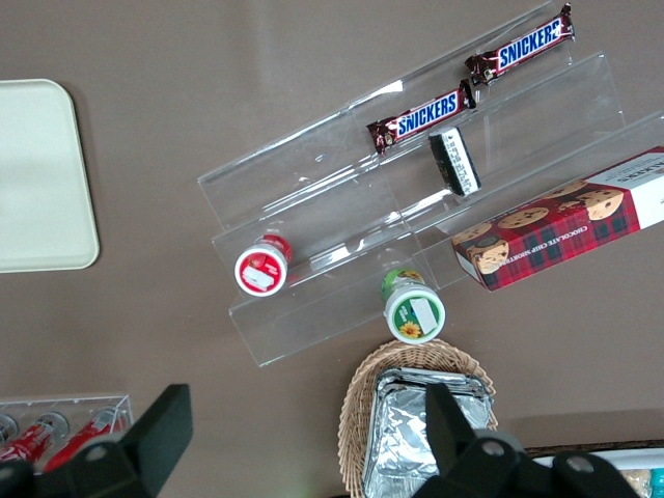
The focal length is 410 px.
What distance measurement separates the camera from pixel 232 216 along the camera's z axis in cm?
56.7

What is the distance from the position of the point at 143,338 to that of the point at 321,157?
1.243 ft

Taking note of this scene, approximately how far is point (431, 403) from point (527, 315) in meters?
0.546

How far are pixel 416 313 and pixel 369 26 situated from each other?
0.373m

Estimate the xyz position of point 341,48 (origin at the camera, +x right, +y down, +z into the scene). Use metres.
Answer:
(0.004, -0.252, 0.525)

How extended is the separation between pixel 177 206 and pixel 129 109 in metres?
0.138

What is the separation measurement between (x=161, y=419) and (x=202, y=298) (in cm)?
50.7

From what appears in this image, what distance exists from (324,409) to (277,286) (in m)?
0.312

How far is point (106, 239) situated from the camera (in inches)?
22.87

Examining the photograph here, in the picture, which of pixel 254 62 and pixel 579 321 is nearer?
pixel 254 62

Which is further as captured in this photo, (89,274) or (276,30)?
(89,274)

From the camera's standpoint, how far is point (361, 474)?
61.3 centimetres

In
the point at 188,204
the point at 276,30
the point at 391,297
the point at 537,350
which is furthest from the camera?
the point at 537,350

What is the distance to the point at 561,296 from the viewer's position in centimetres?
60.4

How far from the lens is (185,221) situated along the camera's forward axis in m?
0.574

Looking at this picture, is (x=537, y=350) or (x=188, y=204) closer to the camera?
(x=188, y=204)

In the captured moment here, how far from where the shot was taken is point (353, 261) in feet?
1.649

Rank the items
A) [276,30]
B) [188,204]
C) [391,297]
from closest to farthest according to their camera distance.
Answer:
[391,297]
[276,30]
[188,204]

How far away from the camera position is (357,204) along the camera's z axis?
56.7 centimetres

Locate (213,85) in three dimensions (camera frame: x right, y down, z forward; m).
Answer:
(-0.162, -0.208, 0.534)

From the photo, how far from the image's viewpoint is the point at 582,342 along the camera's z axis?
2.046ft

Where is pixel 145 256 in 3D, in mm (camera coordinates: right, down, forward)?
(-274, 15, 587)

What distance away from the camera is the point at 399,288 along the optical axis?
375 mm
